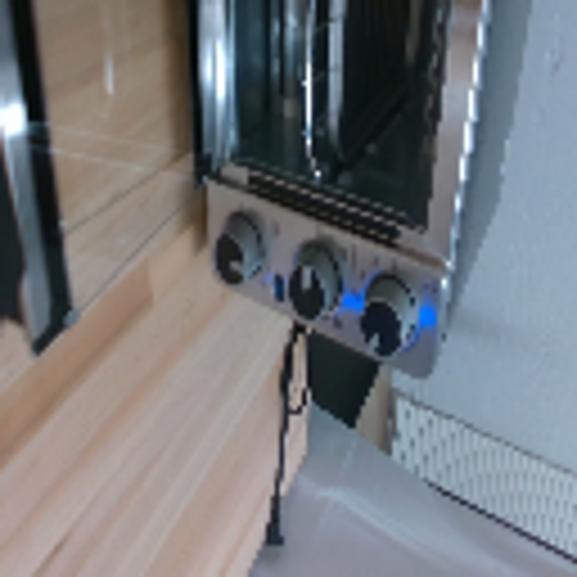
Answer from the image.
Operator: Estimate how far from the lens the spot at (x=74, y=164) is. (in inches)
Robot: 13.8 inches
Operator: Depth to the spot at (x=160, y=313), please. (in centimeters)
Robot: 46.2 centimeters
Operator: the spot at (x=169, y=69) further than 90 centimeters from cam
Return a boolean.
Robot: False
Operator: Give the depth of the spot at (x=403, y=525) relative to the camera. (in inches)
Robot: 32.9 inches
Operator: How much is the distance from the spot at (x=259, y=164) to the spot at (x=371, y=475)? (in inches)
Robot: 22.4 inches
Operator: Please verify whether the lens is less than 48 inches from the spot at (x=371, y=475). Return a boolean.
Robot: True
